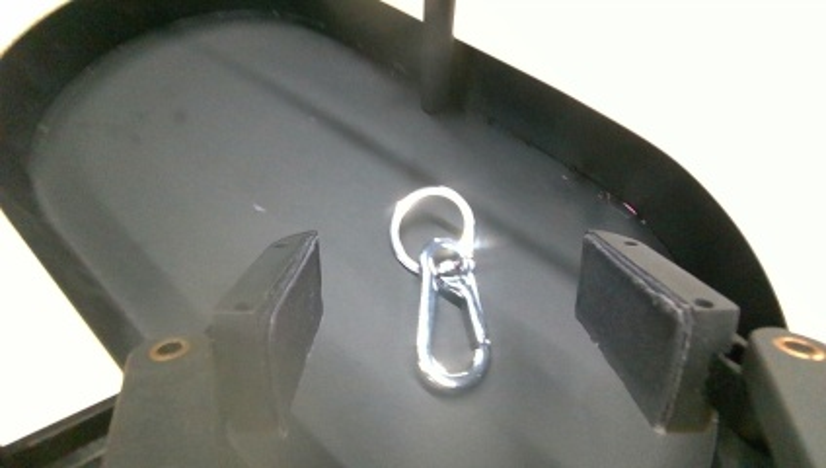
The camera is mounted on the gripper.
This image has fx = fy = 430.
the silver carabiner located at (449, 277) est. width (centimeters) ... 2
